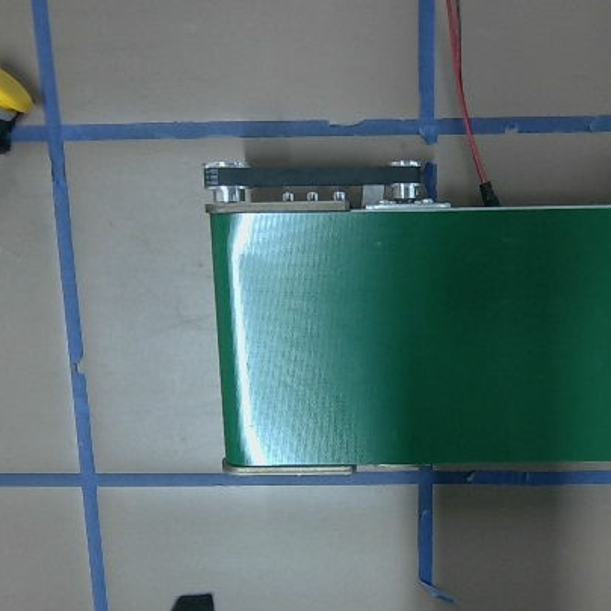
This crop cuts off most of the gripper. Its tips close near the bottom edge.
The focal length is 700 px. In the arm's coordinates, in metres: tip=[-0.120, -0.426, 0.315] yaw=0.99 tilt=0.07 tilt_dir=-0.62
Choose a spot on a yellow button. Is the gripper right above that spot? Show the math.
Yellow button: at (0, 89)
Going straight down, the gripper lands at: (395, 376)
Gap right in the image: about -0.230 m
Gap up in the image: about 0.171 m
Image right, in the arm's axes = (cos(yaw), sin(yaw)) = (cos(0.99), sin(0.99)) = (0.549, 0.836)
Image up, in the arm's axes = (-sin(yaw), cos(yaw)) = (-0.836, 0.549)
Move = gap right * image right + gap up * image up = -0.230 * (0.549, 0.836) + 0.171 * (-0.836, 0.549) = (-0.269, -0.098) m
New position = tip + move = (-0.120, -0.426) + (-0.269, -0.098) = (-0.389, -0.524) m
Length of the move = sqrt((-0.269)^2 + (-0.098)^2) = 0.286 m
Lined up (within 0.02 m)? 0.286 >= 0.02, so no
